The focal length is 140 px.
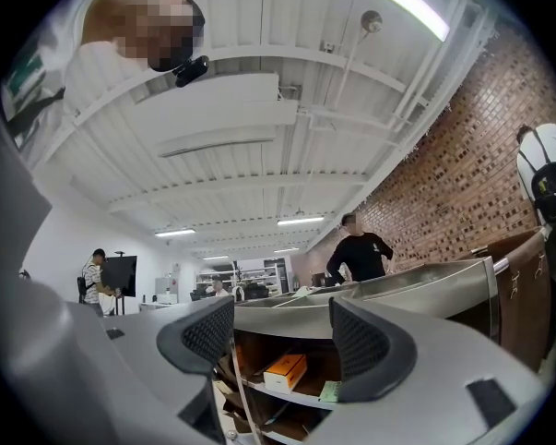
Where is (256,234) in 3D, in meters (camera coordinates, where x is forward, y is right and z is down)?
(4.464, -0.688, 0.373)

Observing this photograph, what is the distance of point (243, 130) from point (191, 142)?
61.3cm

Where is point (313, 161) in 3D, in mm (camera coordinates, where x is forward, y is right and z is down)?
(2241, 595, -1055)

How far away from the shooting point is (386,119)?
1424 mm

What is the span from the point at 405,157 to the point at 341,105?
1.294 metres

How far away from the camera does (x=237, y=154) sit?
6.312 ft

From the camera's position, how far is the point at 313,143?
190.1 cm

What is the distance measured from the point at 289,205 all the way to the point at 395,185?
234.3cm

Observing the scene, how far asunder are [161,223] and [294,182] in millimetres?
3816

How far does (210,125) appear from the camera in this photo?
1.161 meters

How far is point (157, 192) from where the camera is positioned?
2.193 m

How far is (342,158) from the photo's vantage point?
2205mm

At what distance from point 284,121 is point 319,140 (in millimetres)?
835

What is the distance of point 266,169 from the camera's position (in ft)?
7.538

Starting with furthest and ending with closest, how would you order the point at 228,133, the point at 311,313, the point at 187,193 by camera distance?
the point at 187,193, the point at 228,133, the point at 311,313

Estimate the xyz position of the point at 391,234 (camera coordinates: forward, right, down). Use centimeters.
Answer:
(206.2, 202.2, 19.5)

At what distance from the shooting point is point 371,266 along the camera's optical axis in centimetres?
114.4

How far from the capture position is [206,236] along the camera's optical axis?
13.776 ft

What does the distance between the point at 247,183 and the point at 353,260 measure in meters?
1.983

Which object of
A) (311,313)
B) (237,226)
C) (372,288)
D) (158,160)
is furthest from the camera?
(237,226)

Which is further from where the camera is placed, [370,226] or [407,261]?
[370,226]

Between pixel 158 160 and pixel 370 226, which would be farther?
pixel 370 226

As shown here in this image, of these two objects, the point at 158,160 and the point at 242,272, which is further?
the point at 242,272
